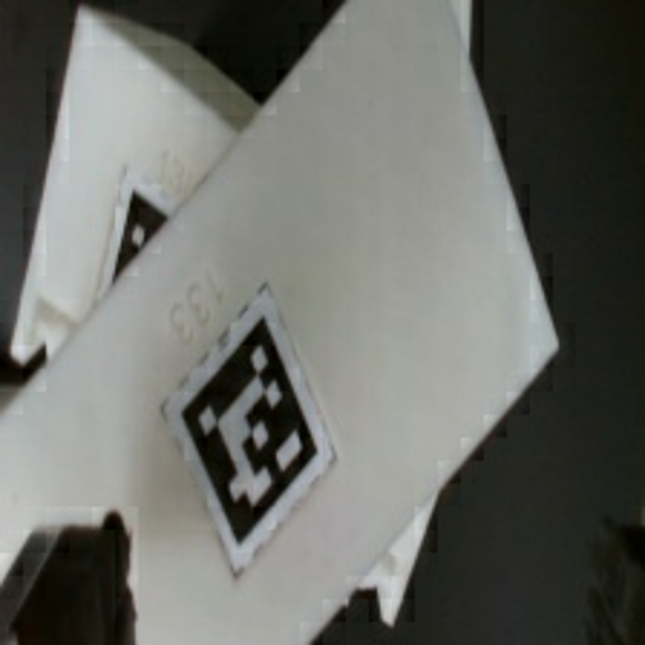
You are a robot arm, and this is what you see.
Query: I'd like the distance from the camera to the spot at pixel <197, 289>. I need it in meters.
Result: 0.083 meters.
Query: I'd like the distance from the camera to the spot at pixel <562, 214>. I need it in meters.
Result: 0.237 meters.
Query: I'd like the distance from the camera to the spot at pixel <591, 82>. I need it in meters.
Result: 0.228 meters.
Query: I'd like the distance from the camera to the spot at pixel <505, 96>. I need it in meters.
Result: 0.227 meters.
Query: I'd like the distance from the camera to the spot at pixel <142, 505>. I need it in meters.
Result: 0.086 meters.
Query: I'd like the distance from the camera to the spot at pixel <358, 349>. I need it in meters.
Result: 0.088 meters.
